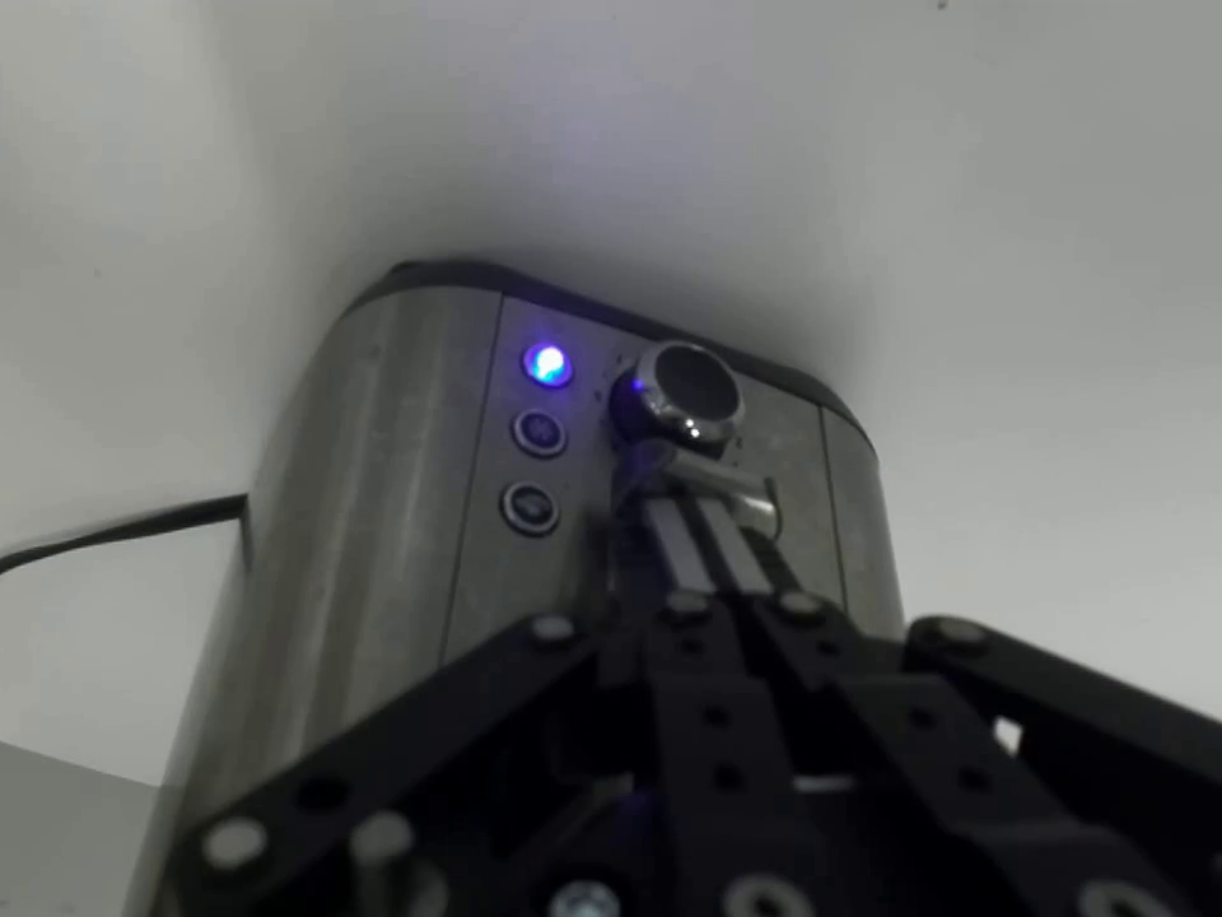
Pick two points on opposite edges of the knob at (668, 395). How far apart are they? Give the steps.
Physical size ≈ 2.7 cm
Opposite edges: (613, 385), (744, 409)
Size in pixels = sqrt((744 - 613)^2 + (409 - 385)^2) = 133 px
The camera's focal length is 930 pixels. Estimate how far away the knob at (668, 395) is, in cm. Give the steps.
Distance from the camera = focal length * physical size / size in pixels = 930 * 2.7 / 133 = 18.9 cm
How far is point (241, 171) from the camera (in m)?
0.224
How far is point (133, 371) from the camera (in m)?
0.275
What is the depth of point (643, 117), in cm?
20.4
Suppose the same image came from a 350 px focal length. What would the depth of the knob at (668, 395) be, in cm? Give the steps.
Distance from the camera = focal length * physical size / size in pixels = 350 * 2.7 / 133 = 7.1 cm
